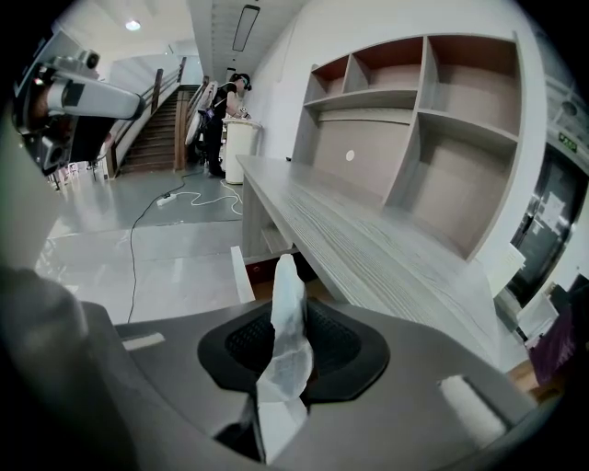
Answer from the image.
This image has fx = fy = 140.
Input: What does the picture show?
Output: A fisheye view from a gripper beside a grey wood-look desk with empty shelves, with a person standing near a staircase in the background.
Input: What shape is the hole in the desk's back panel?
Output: Round
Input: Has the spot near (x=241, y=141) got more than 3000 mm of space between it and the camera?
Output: no
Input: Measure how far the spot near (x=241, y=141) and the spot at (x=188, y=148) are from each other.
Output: approximately 1826 mm
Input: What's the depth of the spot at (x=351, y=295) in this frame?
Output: approximately 85 mm
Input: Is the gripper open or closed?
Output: It looks closed
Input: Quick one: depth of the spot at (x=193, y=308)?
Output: approximately 576 mm
